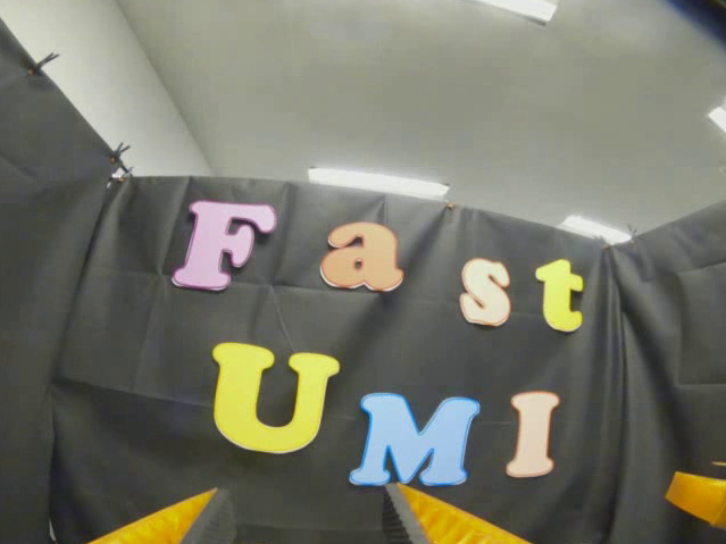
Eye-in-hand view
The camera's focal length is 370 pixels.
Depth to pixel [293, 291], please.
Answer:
I'd estimate 970 mm.
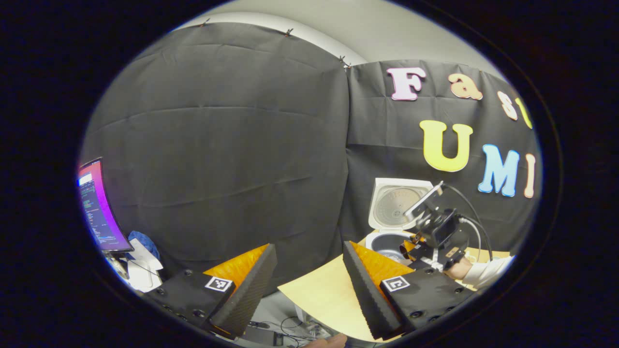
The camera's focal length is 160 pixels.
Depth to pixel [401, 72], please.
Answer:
I'd estimate 802 mm.
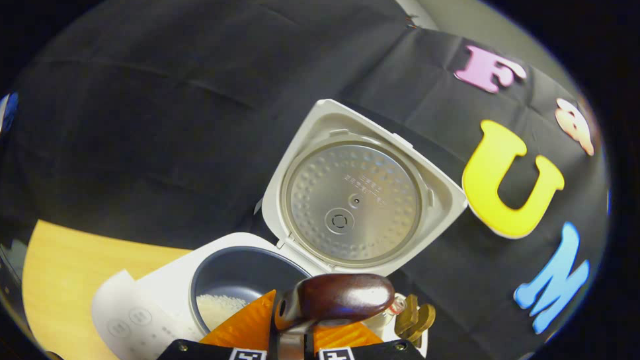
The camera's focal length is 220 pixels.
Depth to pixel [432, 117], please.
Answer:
I'd estimate 544 mm.
